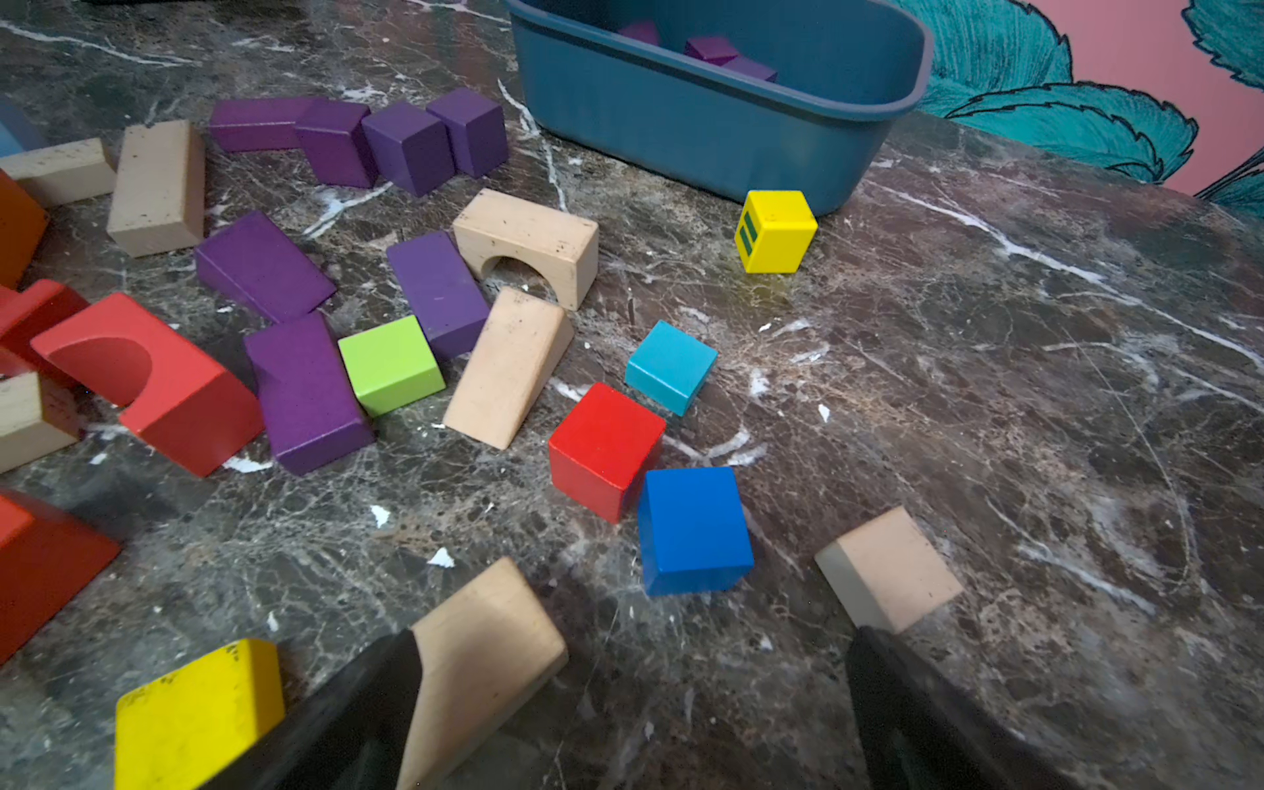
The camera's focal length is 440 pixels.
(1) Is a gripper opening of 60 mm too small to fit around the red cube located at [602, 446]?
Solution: no
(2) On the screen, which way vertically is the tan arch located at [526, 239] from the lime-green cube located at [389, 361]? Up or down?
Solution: up
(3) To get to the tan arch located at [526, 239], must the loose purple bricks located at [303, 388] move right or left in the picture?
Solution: right
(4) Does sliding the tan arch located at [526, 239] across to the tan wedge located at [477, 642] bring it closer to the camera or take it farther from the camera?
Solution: closer
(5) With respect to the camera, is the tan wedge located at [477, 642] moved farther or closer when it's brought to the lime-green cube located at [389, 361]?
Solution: farther
